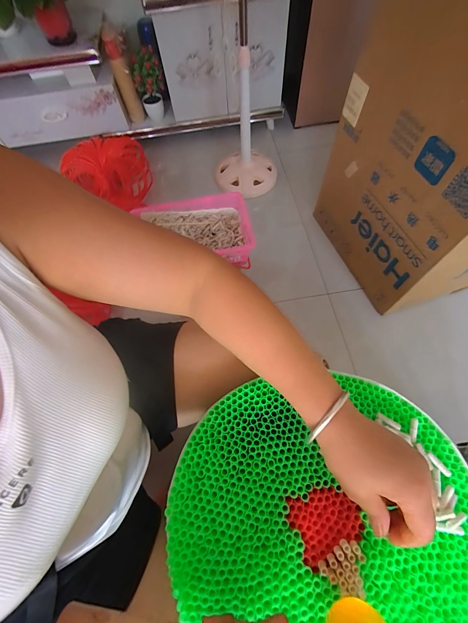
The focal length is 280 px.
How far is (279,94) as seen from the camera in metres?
1.213

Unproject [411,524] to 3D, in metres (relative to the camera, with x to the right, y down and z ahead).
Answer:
(0.147, 0.177, 0.229)

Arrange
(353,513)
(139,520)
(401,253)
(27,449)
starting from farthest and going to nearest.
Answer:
(401,253) > (139,520) > (353,513) > (27,449)

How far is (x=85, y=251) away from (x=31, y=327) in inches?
2.87

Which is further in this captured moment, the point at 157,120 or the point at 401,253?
the point at 157,120

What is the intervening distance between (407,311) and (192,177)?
118.8 centimetres

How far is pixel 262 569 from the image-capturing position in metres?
0.289

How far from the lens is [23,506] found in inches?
8.78

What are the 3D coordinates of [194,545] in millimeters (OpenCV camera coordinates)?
(-42, 250, 294)

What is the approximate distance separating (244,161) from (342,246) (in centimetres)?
54.7

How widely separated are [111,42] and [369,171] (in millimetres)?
1083

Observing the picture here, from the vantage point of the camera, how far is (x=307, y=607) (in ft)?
0.904

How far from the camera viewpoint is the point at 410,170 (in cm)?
66.2

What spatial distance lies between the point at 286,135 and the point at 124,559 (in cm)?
158.2

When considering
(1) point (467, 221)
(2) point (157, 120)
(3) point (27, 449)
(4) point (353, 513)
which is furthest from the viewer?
(2) point (157, 120)

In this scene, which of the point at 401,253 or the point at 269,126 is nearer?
the point at 401,253

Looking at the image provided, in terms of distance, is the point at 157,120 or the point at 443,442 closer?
the point at 443,442

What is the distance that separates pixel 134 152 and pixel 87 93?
294 mm

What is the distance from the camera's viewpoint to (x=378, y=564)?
284mm

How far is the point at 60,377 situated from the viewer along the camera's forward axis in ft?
0.785

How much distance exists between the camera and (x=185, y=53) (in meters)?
1.029

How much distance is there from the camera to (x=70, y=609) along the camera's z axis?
0.285 meters

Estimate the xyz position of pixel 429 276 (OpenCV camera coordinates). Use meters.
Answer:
(0.525, -0.094, 0.741)
